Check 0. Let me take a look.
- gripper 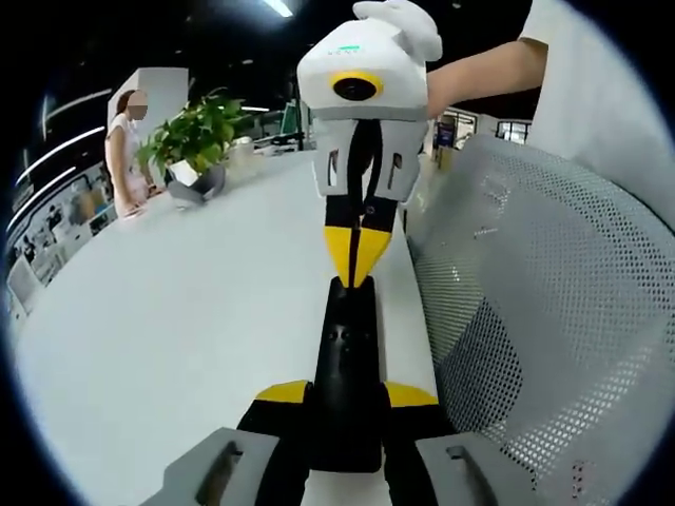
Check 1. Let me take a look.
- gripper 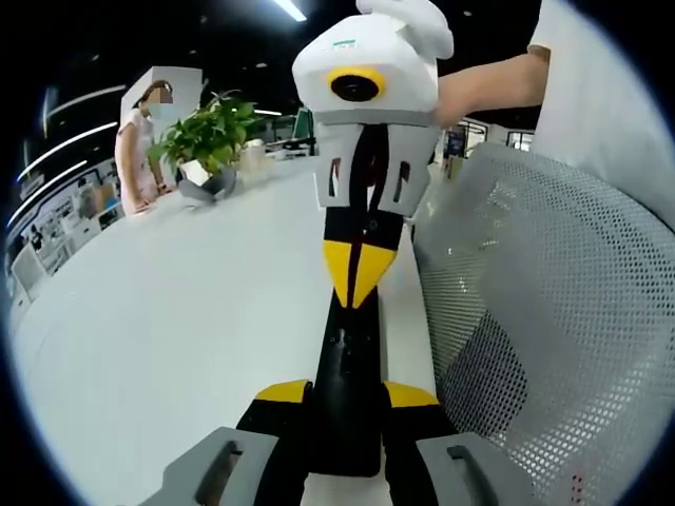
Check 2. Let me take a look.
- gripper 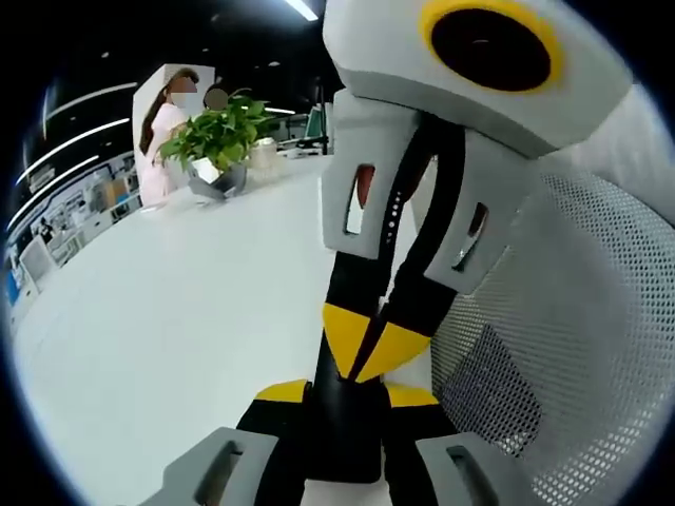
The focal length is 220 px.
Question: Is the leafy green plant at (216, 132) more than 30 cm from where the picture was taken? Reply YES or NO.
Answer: YES

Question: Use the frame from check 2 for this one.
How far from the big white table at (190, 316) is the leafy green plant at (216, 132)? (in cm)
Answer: 53.9 cm

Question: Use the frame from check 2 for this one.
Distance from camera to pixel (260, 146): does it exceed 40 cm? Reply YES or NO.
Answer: YES

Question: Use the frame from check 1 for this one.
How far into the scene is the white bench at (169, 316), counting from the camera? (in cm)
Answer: 16.4 cm

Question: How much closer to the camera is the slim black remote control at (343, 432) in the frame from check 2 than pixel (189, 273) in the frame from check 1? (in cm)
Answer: 14.4 cm

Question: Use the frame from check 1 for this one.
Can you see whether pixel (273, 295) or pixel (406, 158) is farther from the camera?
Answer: Pixel (273, 295)

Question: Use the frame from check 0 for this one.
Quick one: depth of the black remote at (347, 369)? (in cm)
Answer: 11.0 cm

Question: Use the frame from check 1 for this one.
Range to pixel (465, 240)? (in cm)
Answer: 19.0 cm

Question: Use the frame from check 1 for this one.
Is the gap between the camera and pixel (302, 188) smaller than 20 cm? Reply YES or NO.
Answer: NO

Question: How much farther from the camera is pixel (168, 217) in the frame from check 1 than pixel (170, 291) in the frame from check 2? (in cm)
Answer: 23.0 cm

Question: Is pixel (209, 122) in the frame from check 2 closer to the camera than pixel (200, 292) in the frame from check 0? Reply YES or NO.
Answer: NO

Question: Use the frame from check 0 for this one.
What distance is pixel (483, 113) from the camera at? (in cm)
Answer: 331.3 cm

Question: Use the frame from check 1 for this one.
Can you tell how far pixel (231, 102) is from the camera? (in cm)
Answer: 45.9 cm

